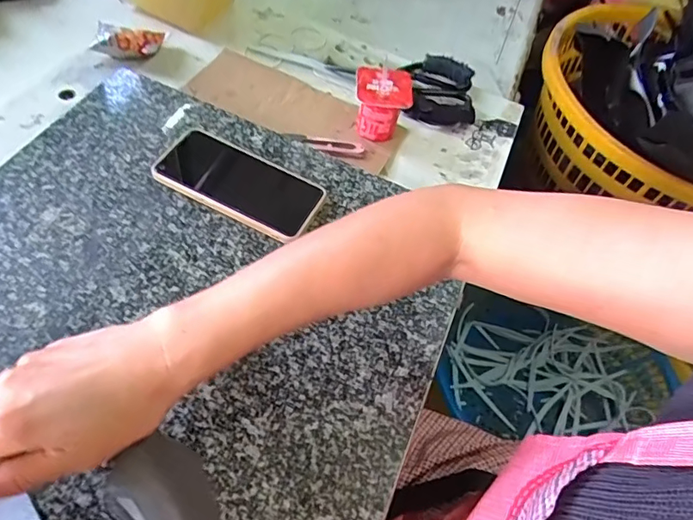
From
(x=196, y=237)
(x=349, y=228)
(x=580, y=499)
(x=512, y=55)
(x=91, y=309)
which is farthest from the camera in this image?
(x=512, y=55)

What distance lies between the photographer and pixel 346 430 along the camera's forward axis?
0.40m

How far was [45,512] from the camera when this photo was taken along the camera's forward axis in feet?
1.10

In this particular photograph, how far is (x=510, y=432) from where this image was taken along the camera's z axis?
1037 mm

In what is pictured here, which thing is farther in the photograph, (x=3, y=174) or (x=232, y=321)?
(x=3, y=174)

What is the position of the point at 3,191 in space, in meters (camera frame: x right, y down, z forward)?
(-0.319, -0.064, 0.464)

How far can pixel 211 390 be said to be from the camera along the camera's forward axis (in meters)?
0.40

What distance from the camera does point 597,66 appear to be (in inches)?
28.28

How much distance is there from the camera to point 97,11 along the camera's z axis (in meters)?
0.66

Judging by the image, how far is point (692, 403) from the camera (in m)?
0.27

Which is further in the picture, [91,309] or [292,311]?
[91,309]

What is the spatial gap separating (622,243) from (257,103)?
46.7 cm

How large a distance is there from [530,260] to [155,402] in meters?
0.24

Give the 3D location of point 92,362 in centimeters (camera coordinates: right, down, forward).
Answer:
(-14.6, 5.9, 28.7)

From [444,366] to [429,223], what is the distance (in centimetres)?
79.7

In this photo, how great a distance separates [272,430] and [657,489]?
255mm

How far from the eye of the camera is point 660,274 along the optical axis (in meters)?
0.26

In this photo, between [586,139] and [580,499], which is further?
[586,139]

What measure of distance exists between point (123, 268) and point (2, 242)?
0.348ft

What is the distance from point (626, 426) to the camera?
1.08 m

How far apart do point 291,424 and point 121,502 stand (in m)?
0.14

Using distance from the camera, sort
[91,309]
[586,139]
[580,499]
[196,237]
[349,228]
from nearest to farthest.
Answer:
[580,499] → [349,228] → [91,309] → [196,237] → [586,139]

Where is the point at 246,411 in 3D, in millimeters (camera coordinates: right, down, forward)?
(-79, 119, 392)
